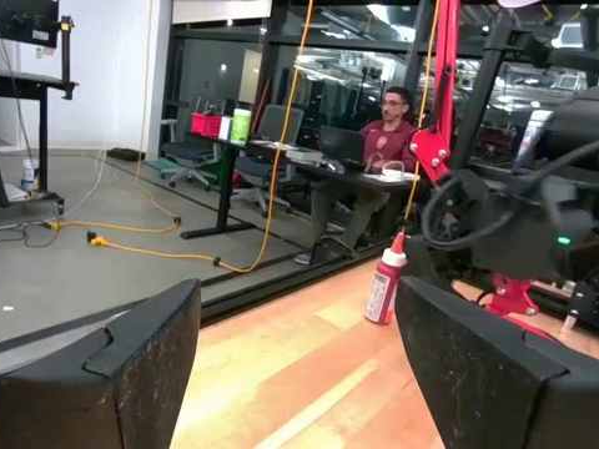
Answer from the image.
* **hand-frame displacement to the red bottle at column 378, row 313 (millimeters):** right: 135; down: 224; forward: 353
